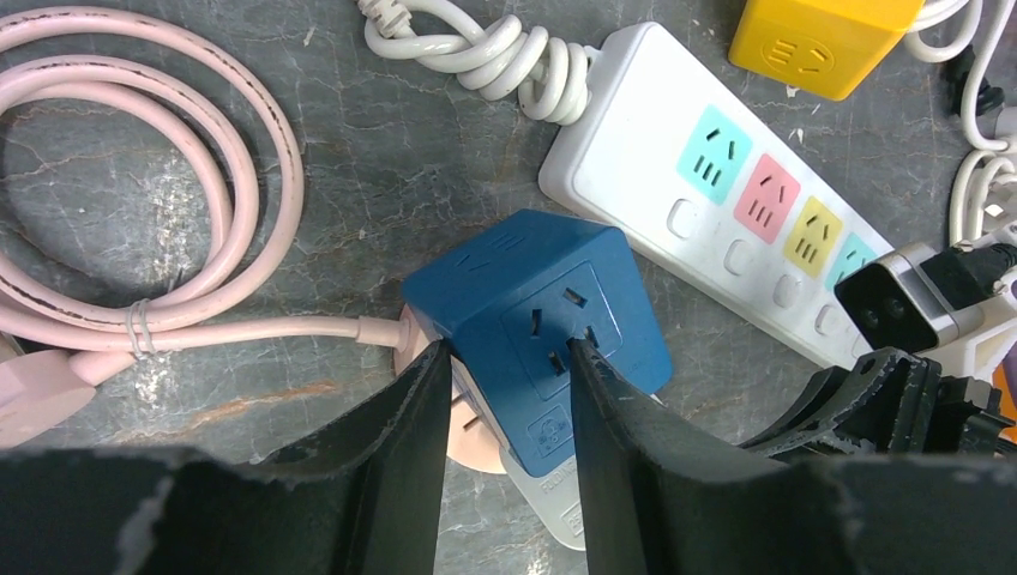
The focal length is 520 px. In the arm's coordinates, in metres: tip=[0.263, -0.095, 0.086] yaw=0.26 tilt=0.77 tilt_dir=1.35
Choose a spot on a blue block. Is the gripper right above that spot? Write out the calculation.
Blue block: at (535, 286)
Where the gripper would land: (509, 354)
Gap right in the image ~ 0.005 m
Gap up in the image ~ 0.020 m
Image right, in the arm's axes = (cos(yaw), sin(yaw)) = (cos(0.26), sin(0.26)) = (0.966, 0.257)
Image up, in the arm's axes = (-sin(yaw), cos(yaw)) = (-0.257, 0.966)
Move = gap right * image right + gap up * image up = 0.005 * (0.966, 0.257) + 0.020 * (-0.257, 0.966) = (0.000, 0.021) m
Goal = tip + move = (0.263, -0.095) + (0.000, 0.021) = (0.263, -0.074) m
Length of the move = sqrt(0.000**2 + 0.021**2) = 0.021 m
Lined up (within 0.02 m)? 0.021 >= 0.02, so no
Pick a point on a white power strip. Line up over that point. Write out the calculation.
White power strip: at (668, 164)
Where the gripper would land: (509, 354)
Gap right in the image ~ 0.095 m
Gap up in the image ~ 0.053 m
Image right, in the arm's axes = (cos(yaw), sin(yaw)) = (cos(0.26), sin(0.26)) = (0.966, 0.257)
Image up, in the arm's axes = (-sin(yaw), cos(yaw)) = (-0.257, 0.966)
Move = gap right * image right + gap up * image up = 0.095 * (0.966, 0.257) + 0.053 * (-0.257, 0.966) = (0.078, 0.076) m
Goal = tip + move = (0.263, -0.095) + (0.078, 0.076) = (0.341, -0.019) m
Length of the move = sqrt(0.078**2 + 0.076**2) = 0.109 m
Lined up to begin with (within 0.02 m)? 0.109 >= 0.02, so no
